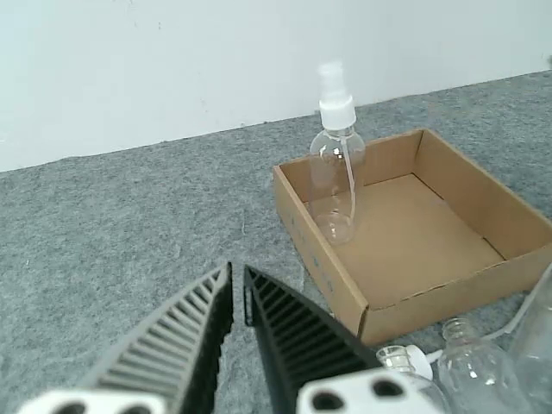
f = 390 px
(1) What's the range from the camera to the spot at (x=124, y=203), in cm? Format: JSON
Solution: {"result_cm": 38.2}
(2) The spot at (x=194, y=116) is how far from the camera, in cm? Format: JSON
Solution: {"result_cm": 47.2}
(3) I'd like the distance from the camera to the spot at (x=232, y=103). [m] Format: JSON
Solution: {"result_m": 0.469}
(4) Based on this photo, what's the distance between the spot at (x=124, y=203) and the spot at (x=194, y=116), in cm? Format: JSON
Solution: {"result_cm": 14.8}
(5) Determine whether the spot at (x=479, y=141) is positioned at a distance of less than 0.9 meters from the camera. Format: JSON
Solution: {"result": true}
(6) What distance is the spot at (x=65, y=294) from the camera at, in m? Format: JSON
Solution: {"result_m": 0.311}
